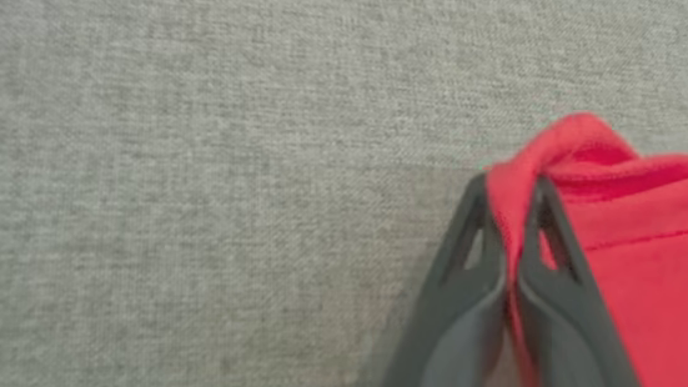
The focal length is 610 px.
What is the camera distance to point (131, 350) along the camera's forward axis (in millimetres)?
115

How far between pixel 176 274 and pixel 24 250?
0.080 ft

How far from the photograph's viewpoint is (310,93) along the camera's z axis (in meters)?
0.137

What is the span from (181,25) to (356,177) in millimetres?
49

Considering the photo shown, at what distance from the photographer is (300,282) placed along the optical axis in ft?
0.404

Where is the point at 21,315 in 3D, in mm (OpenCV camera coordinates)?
(-52, 20, 114)

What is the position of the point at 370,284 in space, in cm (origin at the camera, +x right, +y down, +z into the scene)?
(0.6, 1.8, 12.5)

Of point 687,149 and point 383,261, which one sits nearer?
point 383,261

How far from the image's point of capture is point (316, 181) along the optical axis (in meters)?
0.130

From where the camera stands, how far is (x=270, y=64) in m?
0.138

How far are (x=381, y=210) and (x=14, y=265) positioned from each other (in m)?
0.064

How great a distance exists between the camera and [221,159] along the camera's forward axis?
129mm

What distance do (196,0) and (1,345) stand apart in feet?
0.247

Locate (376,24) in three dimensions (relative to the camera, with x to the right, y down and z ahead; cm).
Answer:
(0.8, -4.1, 14.6)

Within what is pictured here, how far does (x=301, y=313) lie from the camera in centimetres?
12.1

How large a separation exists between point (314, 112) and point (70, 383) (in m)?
0.065

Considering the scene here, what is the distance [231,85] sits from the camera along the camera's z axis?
13.4cm

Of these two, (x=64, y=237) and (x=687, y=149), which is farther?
(x=687, y=149)

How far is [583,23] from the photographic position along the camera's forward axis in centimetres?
16.1

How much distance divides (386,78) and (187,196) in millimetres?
50
